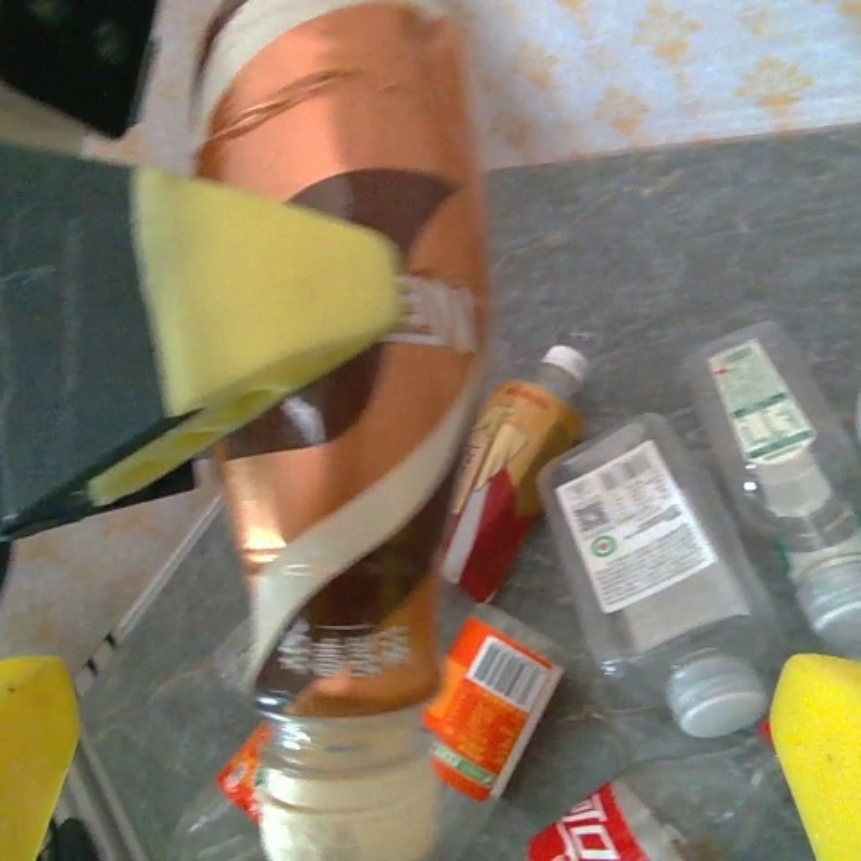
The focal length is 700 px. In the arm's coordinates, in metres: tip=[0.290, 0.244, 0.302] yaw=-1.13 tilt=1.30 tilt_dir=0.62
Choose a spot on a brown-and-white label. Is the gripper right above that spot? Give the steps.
Brown-and-white label: pixel (438, 320)
Where the gripper would land: below the picture
Offset right in the picture ≈ 0.011 m
Offset up in the picture ≈ 0.061 m
Picture right, in the arm's axes = (cos(yaw), sin(yaw)) = (cos(-1.13), sin(-1.13)) = (0.427, -0.904)
Picture up, in the arm's axes = (-sin(yaw), cos(yaw)) = (0.904, 0.427)
Move = offset right * picture right + offset up * picture up = 0.011 * (0.427, -0.904) + 0.061 * (0.904, 0.427) = (0.060, 0.016) m
New position = tip + move = (0.290, 0.244) + (0.060, 0.016) = (0.350, 0.260) m
Length of the move = sqrt(0.060^2 + 0.016^2) = 0.062 m
Lined up (within 0.02 m)? 0.062 >= 0.02, so no
